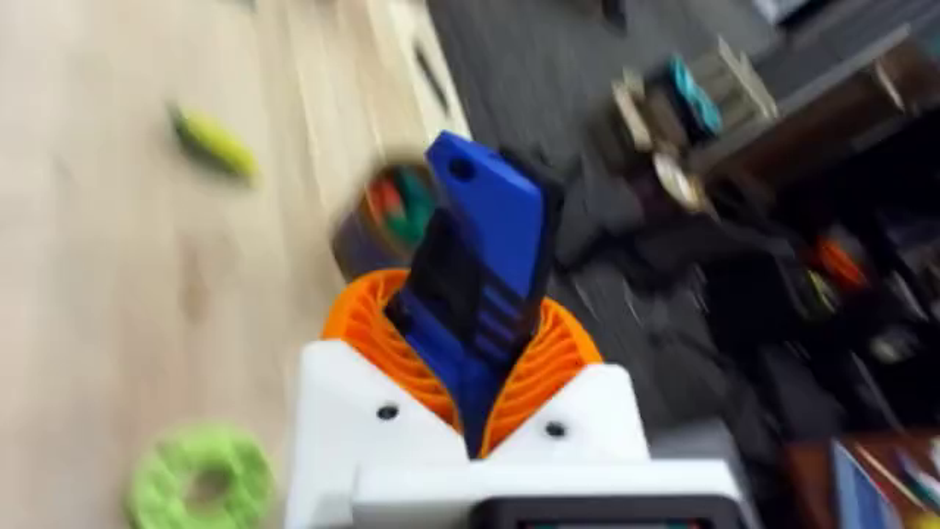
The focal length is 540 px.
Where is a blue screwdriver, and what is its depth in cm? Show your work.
Pixel: (478, 287)
Opposite edges: (405, 280), (536, 315)
Apparent size = sqrt((536 - 405)^2 + (315 - 280)^2) = 136 px
True size: about 4.4 cm
Distance from the camera = focal length * true size / apparent size = 540 * 4.4 / 136 = 17.5 cm
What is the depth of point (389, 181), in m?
0.557
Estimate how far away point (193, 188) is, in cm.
49.9
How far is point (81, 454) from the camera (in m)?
0.354
